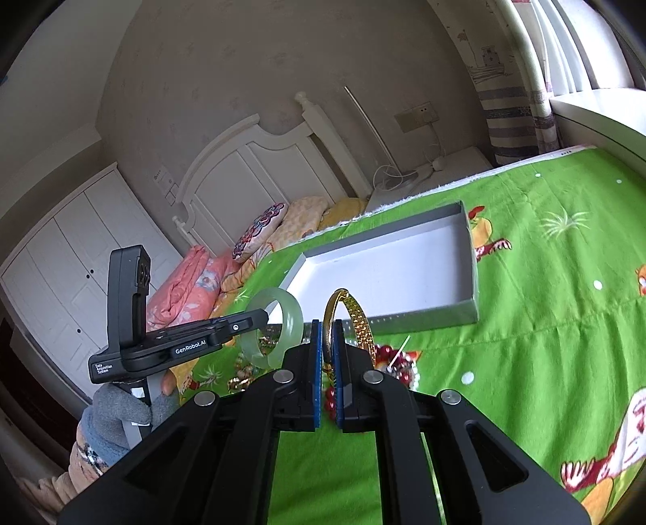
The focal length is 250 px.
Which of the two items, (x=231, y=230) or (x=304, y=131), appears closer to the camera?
(x=304, y=131)

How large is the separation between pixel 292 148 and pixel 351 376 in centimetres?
119.3

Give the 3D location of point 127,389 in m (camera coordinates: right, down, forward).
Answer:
(-0.158, 0.098, 0.133)

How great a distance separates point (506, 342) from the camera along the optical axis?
0.15m

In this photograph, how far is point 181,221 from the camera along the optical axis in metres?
1.82

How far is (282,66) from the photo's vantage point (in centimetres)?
84.6

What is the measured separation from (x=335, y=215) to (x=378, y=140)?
0.38 meters

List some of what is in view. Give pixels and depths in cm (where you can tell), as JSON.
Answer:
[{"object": "box", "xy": [404, 267], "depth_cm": 29.9}, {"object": "gold bangle", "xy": [355, 319]}, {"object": "jade bangle", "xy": [291, 315]}]

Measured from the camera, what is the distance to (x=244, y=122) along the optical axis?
1.05 m

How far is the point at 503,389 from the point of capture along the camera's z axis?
125mm

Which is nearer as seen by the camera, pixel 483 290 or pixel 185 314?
pixel 483 290

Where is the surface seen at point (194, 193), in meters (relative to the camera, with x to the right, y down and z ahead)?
(-0.906, -0.511, 1.503)

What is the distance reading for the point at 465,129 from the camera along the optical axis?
79.2cm

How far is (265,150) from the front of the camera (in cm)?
114.6

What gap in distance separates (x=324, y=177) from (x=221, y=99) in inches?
28.91

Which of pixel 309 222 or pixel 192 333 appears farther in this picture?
pixel 309 222

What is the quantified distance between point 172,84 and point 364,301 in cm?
170.2

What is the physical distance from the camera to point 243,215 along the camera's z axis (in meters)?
1.49
